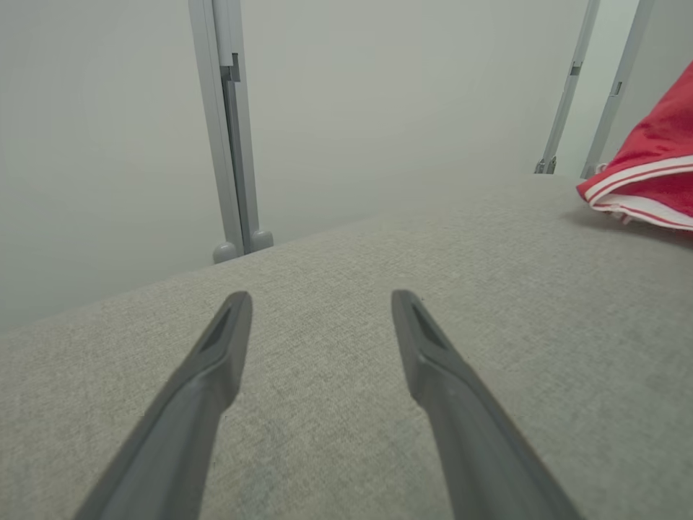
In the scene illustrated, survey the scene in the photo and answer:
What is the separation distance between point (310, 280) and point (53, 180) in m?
0.35

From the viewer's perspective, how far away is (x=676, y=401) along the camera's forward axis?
15.1cm

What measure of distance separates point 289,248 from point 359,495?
0.20 meters

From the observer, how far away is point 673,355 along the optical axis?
0.18m

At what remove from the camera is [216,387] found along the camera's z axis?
0.243 ft

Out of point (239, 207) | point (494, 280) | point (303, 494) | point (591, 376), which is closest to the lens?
point (303, 494)

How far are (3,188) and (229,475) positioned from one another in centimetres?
43.0

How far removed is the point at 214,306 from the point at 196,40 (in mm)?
382

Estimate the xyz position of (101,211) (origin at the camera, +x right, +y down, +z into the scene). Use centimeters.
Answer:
(-30.4, -6.1, 41.9)

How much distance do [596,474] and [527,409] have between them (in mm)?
30

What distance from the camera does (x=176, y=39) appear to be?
408 mm

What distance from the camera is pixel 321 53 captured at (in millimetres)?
542

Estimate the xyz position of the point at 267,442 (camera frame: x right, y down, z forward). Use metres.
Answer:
(-0.029, 0.068, 0.126)

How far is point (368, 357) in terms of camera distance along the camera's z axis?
0.547 ft

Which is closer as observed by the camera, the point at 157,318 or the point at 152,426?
the point at 152,426

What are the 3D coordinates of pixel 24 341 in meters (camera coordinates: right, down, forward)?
(-0.177, 0.045, 0.178)

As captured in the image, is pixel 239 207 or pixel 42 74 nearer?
pixel 42 74

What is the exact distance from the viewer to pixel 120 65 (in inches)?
15.05

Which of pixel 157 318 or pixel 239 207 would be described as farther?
pixel 239 207

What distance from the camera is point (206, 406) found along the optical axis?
2.72 inches

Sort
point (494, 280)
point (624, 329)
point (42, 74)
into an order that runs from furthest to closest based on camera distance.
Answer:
1. point (42, 74)
2. point (494, 280)
3. point (624, 329)

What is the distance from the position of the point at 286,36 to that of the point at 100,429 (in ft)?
1.75

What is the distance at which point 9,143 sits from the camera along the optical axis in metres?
0.34
